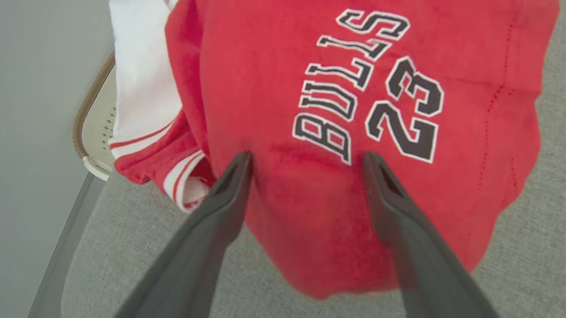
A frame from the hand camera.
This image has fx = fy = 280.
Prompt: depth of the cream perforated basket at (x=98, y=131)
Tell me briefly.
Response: Around 19.3 in.

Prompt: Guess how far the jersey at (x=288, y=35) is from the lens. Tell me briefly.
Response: Looks like 4.1 in.

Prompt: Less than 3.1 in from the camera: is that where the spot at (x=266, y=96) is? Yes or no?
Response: no

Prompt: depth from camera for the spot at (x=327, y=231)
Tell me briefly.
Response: The spot at (x=327, y=231) sits about 4.2 in away.

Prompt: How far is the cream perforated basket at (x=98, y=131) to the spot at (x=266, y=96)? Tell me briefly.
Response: Best guess: 19.6 in.

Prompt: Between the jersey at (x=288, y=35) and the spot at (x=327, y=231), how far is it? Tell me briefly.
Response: It comes to 3.0 in.

